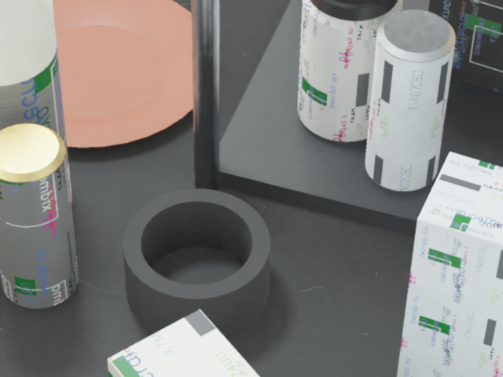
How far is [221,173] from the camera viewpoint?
3.837 feet

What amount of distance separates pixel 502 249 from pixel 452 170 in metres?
0.064

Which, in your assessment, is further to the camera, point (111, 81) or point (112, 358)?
point (111, 81)

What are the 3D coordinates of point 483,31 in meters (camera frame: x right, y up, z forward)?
(0.175, 0.118, 1.196)

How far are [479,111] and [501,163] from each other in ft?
0.188

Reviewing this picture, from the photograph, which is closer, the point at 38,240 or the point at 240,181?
the point at 38,240

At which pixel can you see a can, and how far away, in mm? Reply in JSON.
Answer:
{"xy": [35, 218], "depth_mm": 1027}

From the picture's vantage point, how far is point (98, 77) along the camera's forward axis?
4.120ft

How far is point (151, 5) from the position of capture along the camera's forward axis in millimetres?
1304

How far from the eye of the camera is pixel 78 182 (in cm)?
118.1

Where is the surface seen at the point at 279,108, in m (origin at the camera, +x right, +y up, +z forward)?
(0.021, 0.061, 1.215)

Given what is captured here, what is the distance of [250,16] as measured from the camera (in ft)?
4.315

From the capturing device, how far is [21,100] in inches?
41.20

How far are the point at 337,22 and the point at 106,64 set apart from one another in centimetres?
23.8

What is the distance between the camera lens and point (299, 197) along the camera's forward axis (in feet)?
3.805

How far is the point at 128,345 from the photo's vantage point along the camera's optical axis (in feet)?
3.533

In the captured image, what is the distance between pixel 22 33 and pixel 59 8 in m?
0.297

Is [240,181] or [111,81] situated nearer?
[240,181]
